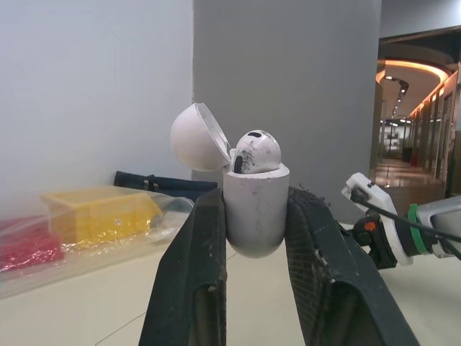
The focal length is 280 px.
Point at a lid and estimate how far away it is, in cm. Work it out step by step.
Location: (200, 147)
Endpoints: (182, 112), (213, 169)
Apparent span = √((213 − 182)² + (169 − 112)²) = 65 px
Real span ≈ 2.1 cm
Distance = focal length × real span ÷ apparent span = 280 × 2.1 ÷ 65 = 9.0 cm
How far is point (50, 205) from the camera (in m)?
0.485
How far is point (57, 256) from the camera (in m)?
0.358
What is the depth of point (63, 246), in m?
0.371
